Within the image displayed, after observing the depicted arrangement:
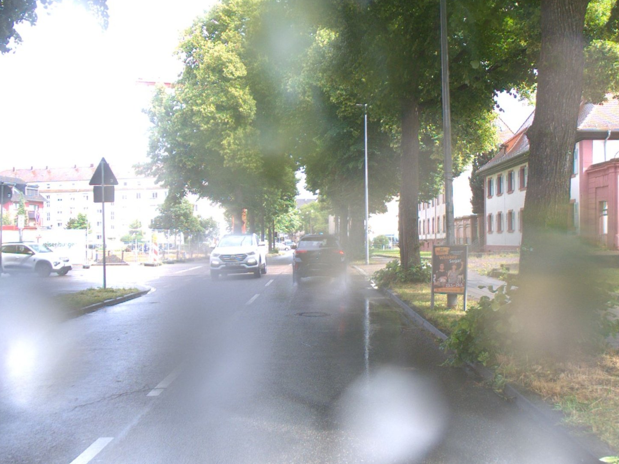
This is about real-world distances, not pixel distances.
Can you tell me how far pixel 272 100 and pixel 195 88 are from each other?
16.7 feet

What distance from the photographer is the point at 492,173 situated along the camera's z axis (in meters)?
58.7

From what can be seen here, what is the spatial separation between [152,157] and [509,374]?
43.4 meters

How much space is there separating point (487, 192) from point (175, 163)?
27.9m

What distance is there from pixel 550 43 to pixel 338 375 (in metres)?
4.22

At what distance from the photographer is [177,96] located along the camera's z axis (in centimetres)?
4512

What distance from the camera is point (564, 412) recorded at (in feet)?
17.8

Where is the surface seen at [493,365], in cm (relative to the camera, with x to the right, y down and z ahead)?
(204, 141, 761)

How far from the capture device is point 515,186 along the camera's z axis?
51936mm

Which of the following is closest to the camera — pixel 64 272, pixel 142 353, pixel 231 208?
pixel 142 353

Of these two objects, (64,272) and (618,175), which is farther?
(618,175)

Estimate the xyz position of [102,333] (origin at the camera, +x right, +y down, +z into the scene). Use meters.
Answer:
(-3.42, 1.60, 11.63)

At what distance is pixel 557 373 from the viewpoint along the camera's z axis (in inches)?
267

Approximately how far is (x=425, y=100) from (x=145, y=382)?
1388 cm

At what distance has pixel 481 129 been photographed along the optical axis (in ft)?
80.8

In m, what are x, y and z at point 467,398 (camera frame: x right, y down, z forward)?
(1.77, 1.78, 7.68)

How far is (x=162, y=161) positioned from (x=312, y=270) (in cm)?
2981

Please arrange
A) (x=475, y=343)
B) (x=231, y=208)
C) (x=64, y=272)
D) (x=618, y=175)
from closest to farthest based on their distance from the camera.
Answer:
(x=475, y=343), (x=64, y=272), (x=618, y=175), (x=231, y=208)

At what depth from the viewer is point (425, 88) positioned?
18.1 meters

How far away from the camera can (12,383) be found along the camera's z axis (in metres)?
7.73

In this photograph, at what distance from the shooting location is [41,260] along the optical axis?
3077 cm

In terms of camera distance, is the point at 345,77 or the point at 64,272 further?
the point at 64,272

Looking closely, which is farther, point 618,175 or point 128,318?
point 618,175
